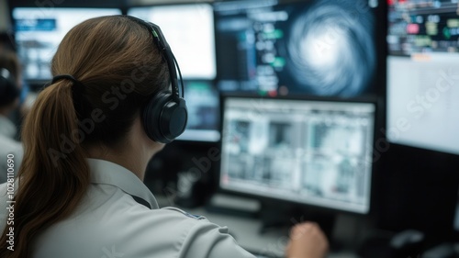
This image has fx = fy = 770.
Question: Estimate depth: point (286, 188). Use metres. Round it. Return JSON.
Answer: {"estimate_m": 1.88}

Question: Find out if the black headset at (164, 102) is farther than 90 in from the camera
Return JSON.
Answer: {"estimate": false}

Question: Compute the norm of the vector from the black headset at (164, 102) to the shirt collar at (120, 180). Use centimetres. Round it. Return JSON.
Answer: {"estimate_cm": 15}

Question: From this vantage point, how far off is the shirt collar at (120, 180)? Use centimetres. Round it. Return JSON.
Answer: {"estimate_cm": 126}

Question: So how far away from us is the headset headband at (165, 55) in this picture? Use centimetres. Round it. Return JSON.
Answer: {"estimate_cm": 132}

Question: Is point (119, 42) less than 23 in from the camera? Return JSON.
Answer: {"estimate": false}

